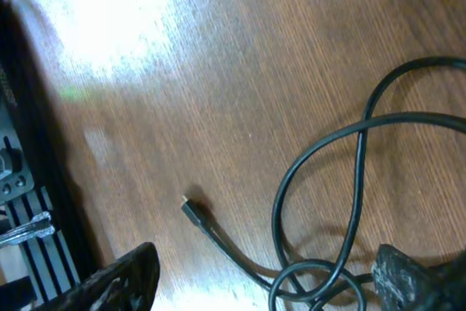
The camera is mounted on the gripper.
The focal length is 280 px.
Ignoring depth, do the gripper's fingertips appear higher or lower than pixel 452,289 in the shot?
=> higher
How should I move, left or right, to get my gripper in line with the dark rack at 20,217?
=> left
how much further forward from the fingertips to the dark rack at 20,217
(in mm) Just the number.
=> 140
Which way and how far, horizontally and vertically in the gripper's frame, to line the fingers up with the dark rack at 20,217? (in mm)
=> 235 to the left and 91 down
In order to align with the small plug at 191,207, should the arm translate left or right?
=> left
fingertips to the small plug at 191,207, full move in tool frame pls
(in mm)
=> 62 to the left, 61 down and 115 forward
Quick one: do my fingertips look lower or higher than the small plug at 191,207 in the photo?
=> lower
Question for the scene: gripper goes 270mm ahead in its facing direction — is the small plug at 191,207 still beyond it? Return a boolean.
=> false
